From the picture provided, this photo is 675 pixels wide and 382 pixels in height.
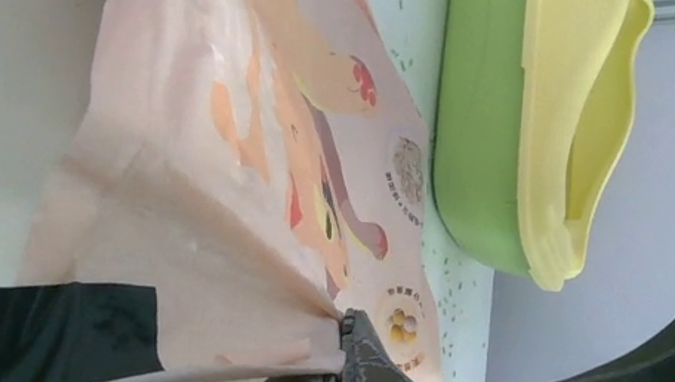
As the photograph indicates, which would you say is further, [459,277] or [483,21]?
[459,277]

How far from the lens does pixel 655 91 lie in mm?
792

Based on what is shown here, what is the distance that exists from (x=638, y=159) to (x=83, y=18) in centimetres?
73.5

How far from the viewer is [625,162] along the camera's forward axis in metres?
0.787

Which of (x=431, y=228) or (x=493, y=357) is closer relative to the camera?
(x=431, y=228)

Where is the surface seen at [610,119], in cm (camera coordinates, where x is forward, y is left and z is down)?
(68.7, -29.4, -7.6)

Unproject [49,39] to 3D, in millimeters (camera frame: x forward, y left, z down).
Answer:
(189, 83, -43)

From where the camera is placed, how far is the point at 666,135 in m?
0.774

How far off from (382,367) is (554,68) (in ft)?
1.378

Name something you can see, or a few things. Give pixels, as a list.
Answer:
- bag (207, 187)

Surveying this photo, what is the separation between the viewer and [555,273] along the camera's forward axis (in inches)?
22.19

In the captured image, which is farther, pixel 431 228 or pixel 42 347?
pixel 431 228

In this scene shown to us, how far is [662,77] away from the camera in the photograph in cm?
79.2

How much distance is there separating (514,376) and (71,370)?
2.435ft

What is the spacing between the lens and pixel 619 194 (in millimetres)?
780

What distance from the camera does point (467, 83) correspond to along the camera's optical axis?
51.7cm

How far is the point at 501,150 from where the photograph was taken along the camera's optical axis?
480 mm

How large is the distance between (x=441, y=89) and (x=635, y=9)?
11.50 inches
